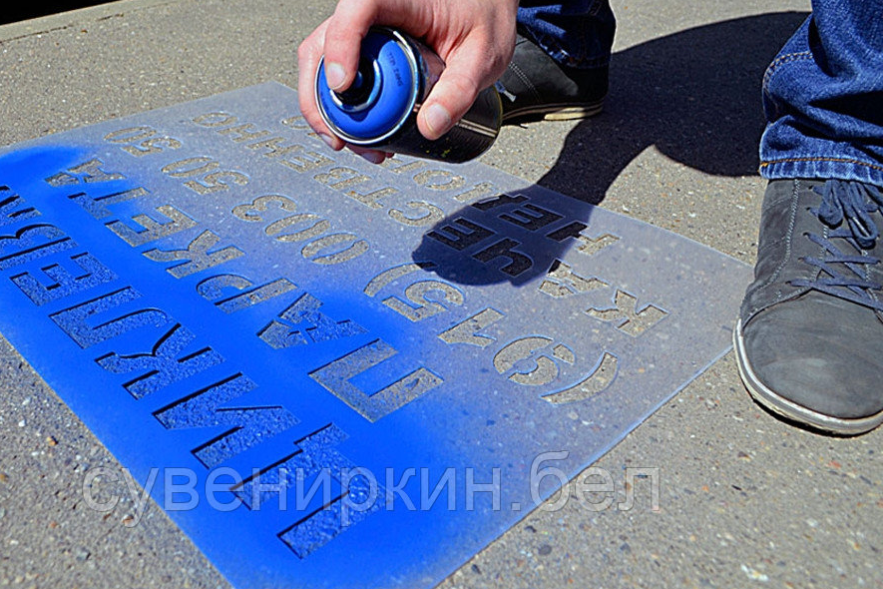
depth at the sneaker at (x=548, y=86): 1.3 meters
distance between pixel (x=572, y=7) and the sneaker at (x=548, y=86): 0.1 meters
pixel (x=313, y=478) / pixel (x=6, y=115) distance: 0.7 meters
